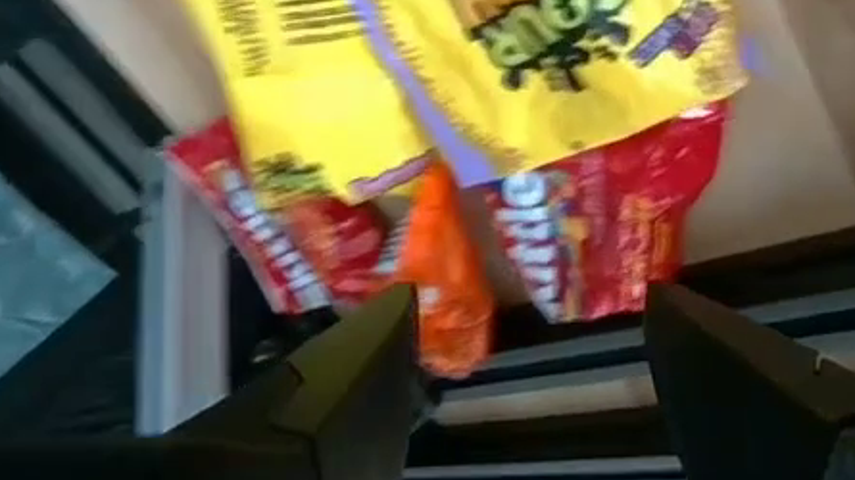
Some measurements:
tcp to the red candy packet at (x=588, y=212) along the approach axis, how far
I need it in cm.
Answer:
4.6 cm.
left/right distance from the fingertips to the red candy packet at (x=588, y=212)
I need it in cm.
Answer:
Right: 1.5 cm.
